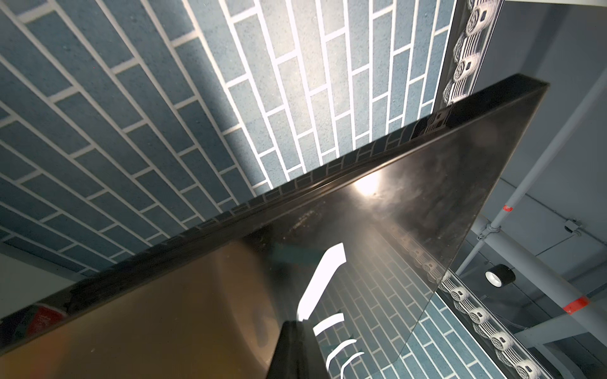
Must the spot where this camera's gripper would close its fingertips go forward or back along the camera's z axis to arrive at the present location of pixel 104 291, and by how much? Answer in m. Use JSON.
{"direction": "back", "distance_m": 0.017}

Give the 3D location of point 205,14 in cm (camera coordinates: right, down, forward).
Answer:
(-11.1, -21.7, 26.0)

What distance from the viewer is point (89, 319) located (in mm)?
76

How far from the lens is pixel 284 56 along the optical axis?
1.045 ft

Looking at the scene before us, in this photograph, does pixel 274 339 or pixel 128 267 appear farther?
pixel 274 339

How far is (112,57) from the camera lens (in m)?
0.255

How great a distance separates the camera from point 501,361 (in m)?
0.650

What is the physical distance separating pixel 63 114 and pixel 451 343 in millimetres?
1070

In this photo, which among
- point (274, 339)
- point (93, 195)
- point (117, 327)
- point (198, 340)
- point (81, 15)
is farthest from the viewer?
point (93, 195)

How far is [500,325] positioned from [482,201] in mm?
876

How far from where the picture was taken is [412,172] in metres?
0.094

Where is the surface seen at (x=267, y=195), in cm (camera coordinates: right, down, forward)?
(-1.2, -0.3, 9.0)

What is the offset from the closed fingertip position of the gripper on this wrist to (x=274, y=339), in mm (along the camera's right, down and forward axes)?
(-14, 32, 43)

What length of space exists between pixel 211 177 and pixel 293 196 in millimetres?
357

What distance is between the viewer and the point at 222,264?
0.273ft

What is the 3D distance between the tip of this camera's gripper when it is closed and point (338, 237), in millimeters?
41

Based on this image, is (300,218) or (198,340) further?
(198,340)

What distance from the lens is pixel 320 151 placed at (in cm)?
45.6

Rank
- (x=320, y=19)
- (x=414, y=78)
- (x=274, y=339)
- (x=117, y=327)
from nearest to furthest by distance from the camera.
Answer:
(x=117, y=327), (x=274, y=339), (x=320, y=19), (x=414, y=78)

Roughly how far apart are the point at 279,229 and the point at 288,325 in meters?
0.038

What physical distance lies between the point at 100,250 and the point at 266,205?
51.2 centimetres

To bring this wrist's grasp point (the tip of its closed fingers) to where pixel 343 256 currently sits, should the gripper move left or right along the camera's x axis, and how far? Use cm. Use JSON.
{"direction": "right", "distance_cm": 2.5}

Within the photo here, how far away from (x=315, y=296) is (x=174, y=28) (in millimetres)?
324

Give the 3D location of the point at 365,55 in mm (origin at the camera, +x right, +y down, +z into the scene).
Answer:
(116, -235, 360)

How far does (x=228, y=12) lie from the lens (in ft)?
0.874

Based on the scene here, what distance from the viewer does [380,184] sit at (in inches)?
3.60

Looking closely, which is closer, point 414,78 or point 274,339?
point 274,339
